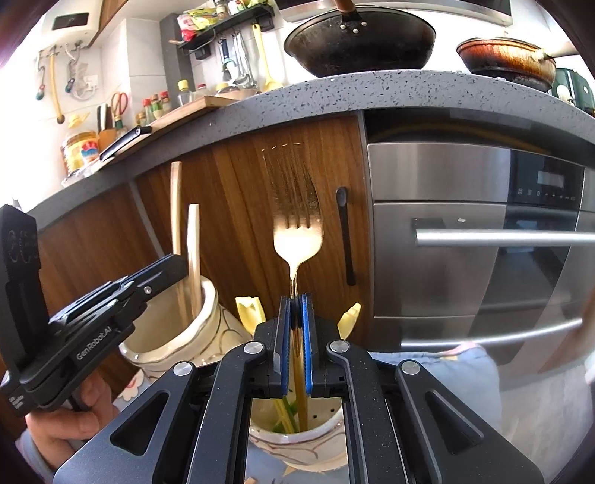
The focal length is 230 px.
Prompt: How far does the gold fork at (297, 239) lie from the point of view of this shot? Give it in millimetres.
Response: 139 mm from the camera.

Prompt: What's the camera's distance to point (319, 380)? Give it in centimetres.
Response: Maybe 6.7 cm.

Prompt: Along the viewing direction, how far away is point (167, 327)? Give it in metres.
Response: Depth: 0.149 m.

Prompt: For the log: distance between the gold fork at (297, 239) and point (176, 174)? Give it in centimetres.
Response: roughly 11.1 cm

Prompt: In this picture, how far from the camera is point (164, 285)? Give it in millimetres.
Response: Its depth is about 134 mm.

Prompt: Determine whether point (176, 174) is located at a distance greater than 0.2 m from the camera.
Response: no

